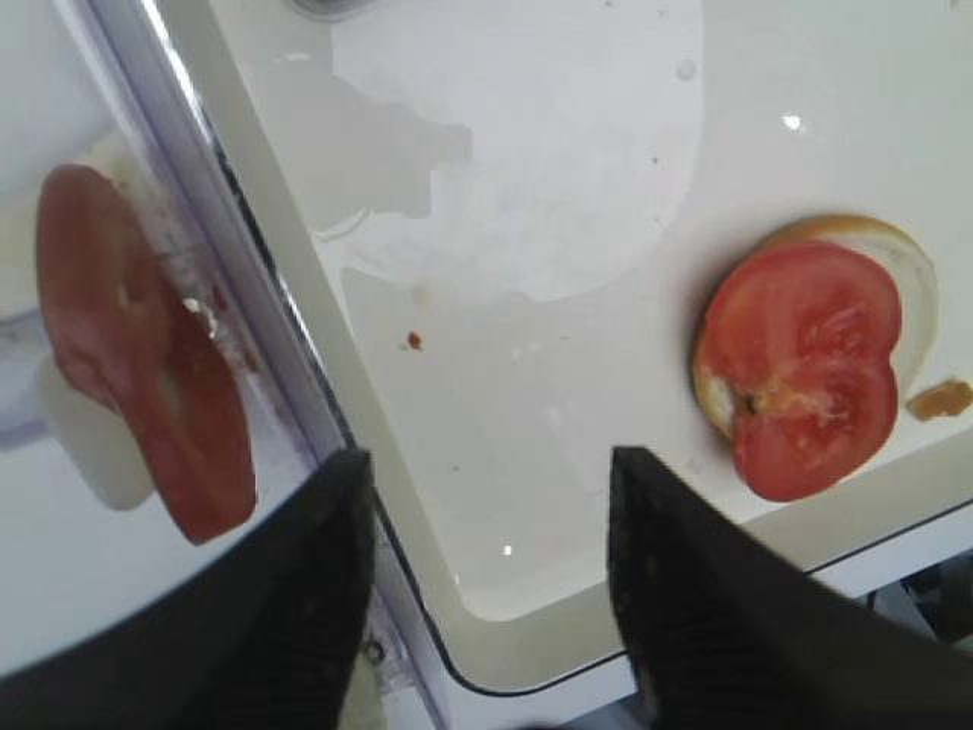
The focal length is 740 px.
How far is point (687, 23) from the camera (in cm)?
20.8
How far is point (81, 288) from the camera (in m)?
0.148
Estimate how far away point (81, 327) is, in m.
0.147
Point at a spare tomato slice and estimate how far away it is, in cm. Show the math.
Location: (146, 390)
Opposite edges: (40, 200), (240, 523)
Apparent size = √((240 − 40)² + (523 − 200)²) = 380 px
Physical size ≈ 8.2 cm
Depth = focal length × physical size ÷ apparent size = 740 × 8.2 ÷ 380 = 16.0 cm
